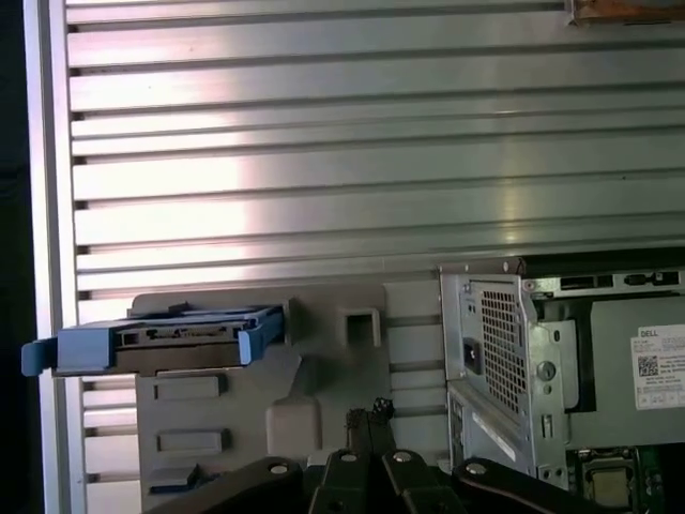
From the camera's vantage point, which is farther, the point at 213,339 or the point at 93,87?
the point at 93,87

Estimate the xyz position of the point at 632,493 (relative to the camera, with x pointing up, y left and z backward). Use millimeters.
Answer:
(-193, -244, -352)

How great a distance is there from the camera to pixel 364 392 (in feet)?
1.198

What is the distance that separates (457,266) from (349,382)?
0.137m

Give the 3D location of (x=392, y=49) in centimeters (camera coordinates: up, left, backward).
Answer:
(19.1, -4.6, -37.7)

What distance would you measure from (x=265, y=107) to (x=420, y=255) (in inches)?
7.44

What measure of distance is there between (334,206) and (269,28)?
0.170m

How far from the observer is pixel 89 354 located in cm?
21.1

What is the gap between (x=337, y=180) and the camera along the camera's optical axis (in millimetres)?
375

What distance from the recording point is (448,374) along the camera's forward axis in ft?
1.186

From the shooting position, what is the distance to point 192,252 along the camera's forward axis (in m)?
0.371

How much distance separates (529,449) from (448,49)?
1.086 feet

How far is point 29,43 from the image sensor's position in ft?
1.228

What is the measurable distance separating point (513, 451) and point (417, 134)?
26.4cm

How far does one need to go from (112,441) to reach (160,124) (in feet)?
0.921

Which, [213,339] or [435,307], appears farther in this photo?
[435,307]

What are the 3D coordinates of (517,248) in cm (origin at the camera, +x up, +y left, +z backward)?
(1.2, -15.7, -37.7)

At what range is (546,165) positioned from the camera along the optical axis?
380 mm

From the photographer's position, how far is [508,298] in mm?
256

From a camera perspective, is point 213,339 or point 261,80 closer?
point 213,339

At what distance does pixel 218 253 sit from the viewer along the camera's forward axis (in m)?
0.372
